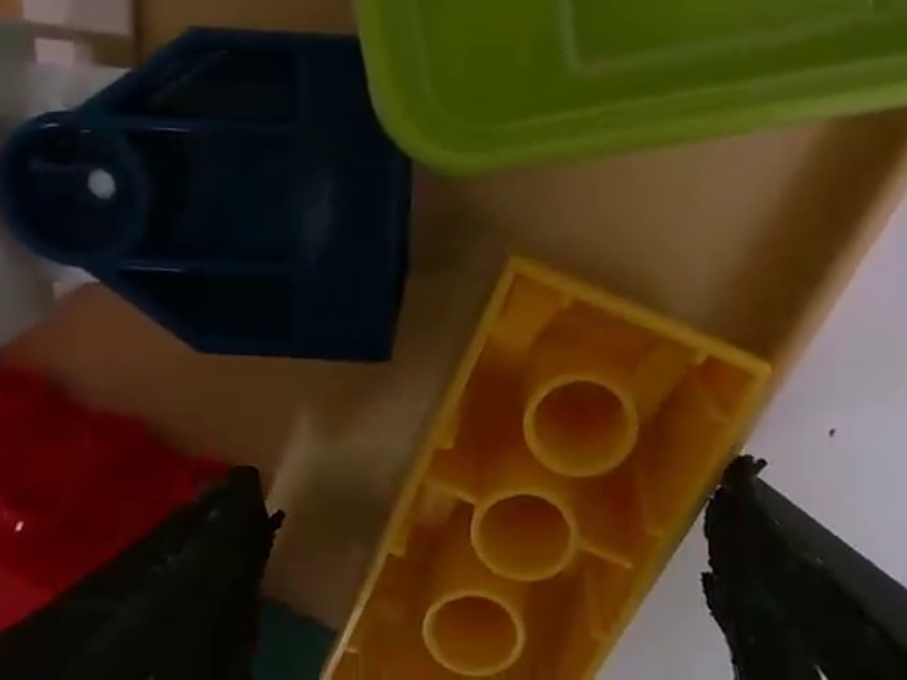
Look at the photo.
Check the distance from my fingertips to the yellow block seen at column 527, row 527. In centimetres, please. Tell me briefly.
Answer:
Measured from the fingertips, the yellow block seen at column 527, row 527 is 0.9 cm away.
